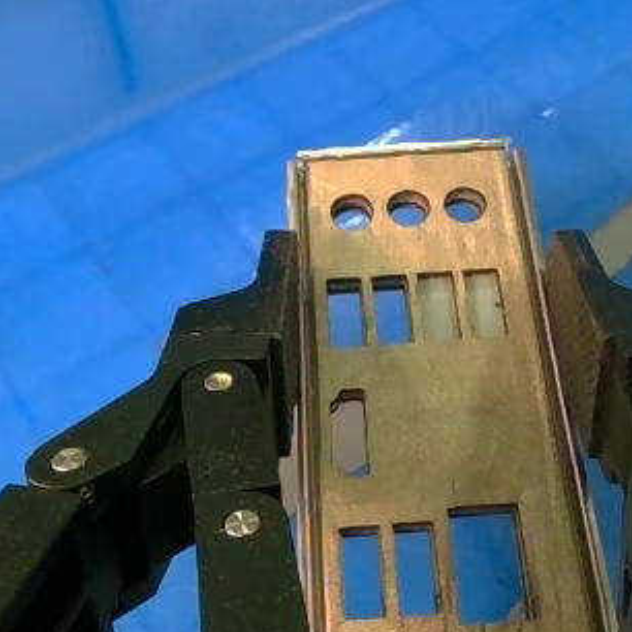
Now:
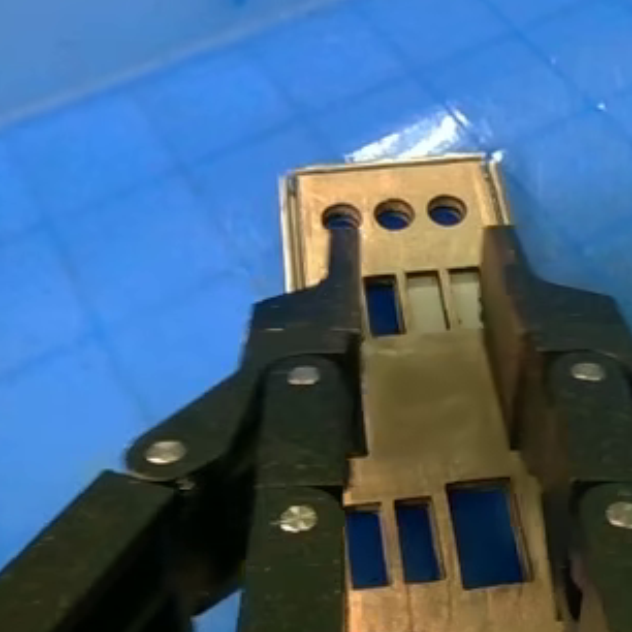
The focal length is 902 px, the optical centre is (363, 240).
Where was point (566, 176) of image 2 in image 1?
hidden
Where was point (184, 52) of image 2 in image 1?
[85, 135]
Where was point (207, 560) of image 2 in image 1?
on the gripper
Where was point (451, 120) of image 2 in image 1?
hidden
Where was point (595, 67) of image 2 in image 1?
[457, 124]
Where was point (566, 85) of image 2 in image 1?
hidden
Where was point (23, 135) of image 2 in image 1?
out of view
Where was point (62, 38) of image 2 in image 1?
out of view
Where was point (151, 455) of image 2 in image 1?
on the gripper
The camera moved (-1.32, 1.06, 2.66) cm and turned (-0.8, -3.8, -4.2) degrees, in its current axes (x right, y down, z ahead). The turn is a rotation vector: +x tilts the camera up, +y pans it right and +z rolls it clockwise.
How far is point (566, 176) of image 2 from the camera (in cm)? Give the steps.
Match in image 1: hidden, so can't triangulate
Estimated depth ~ 21.5 cm
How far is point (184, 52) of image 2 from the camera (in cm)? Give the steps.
Match in image 1: (85, 135)
Lens distortion: small
Without the rotation = (85, 135) rotated by (0.8, 3.8, 4.2) degrees = (157, 107)
Parallax in y = 107 - 52 = 55 px
Pixels from centre = 107 - 240 = -133 px
Depth = (focal length * move down - pixels from centre * move ahead) / parallax = (902 * 1.06 - (-133) * 2.66) / 55 = (956.12 - (-353.78)) / 55 = 1309.9 / 55 = 23.8 cm
